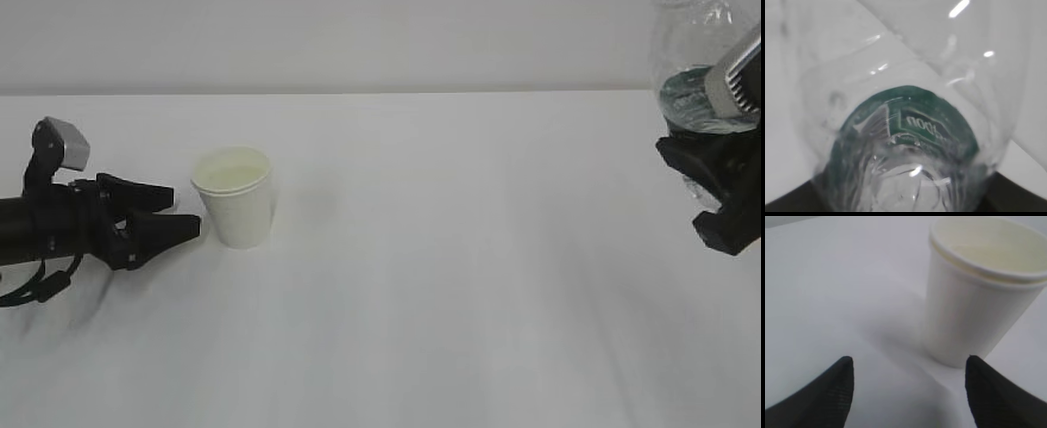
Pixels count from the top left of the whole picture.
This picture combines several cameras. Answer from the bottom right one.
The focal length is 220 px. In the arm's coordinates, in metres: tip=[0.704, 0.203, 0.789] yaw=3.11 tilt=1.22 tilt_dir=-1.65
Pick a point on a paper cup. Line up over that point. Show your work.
Paper cup: pixel (977, 300)
Spot straight below the gripper: (904, 394)
Gap right in the picture ≈ 0.027 m
Gap up in the picture ≈ 0.013 m
Picture right, in the arm's axes = (cos(yaw), sin(yaw)) = (cos(3.11), sin(3.11)) = (-1.000, 0.032)
Picture up, in the arm's axes = (-sin(yaw), cos(yaw)) = (-0.032, -1.000)
Move = gap right · picture right + gap up · picture up = 0.027 · (-1.000, 0.032) + 0.013 · (-0.032, -1.000) = (-0.027, -0.012) m
New position = tip + move = (0.704, 0.203) + (-0.027, -0.012) = (0.677, 0.191) m
Distance to move = √((-0.027)² + (-0.012)²) = 0.030 m
Lined up to begin with (within 0.02 m)? 0.030 ≥ 0.02, so no
